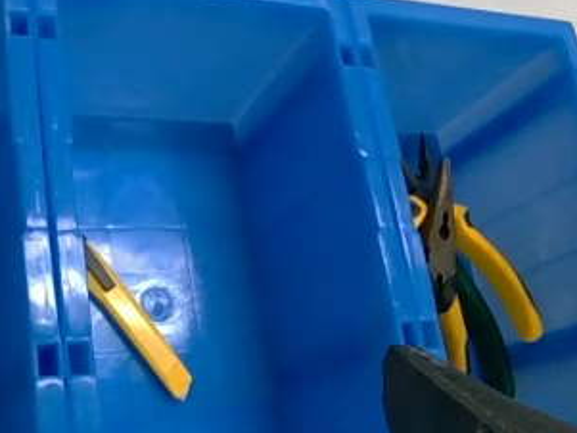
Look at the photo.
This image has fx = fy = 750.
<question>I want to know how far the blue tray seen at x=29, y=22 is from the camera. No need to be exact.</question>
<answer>29 centimetres</answer>
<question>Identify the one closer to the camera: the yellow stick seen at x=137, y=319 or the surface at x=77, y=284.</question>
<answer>the surface at x=77, y=284</answer>
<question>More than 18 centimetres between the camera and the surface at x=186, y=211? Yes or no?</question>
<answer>yes</answer>
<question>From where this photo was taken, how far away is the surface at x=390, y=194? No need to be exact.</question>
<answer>34 centimetres</answer>
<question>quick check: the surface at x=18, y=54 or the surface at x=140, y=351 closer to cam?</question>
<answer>the surface at x=18, y=54</answer>
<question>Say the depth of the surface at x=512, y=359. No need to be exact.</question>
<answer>46 centimetres</answer>
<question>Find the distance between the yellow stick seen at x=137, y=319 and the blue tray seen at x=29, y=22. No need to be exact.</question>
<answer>15 centimetres</answer>
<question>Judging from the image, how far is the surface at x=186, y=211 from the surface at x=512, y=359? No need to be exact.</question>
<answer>21 centimetres</answer>
